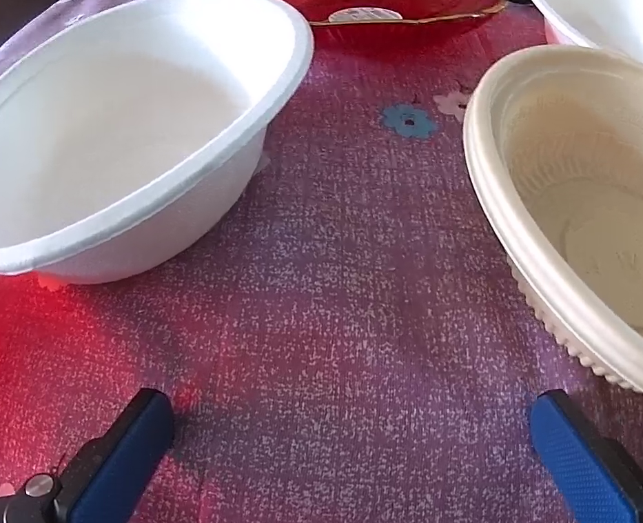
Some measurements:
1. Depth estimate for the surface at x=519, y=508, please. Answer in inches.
About 3.5 in from the camera.
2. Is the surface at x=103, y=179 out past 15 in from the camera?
nope
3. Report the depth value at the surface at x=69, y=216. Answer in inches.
Looks like 6.0 in.
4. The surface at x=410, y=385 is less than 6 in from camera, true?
yep
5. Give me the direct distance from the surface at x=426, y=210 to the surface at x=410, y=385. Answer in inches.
About 2.5 in, straight-line.
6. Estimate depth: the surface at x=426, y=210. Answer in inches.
About 5.7 in.
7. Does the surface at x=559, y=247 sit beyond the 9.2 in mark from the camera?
nope
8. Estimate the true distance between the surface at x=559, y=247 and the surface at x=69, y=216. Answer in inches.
approx 7.4 in
